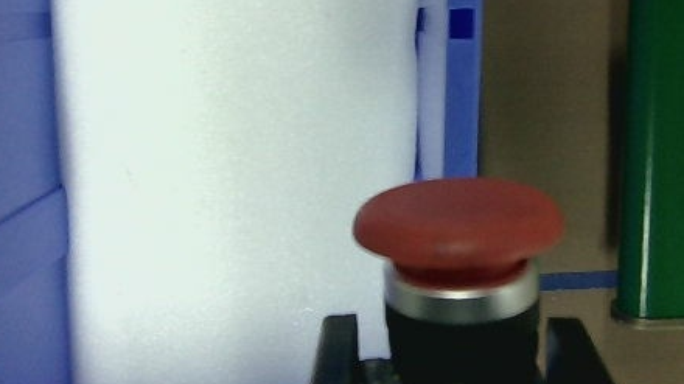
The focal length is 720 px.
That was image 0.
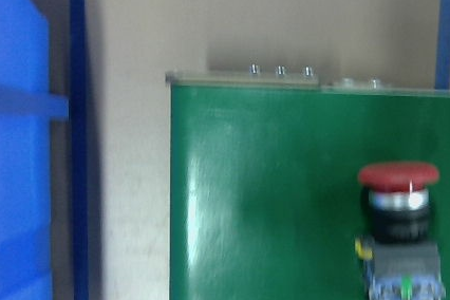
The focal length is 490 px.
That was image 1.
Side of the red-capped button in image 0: right.
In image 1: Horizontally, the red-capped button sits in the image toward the right.
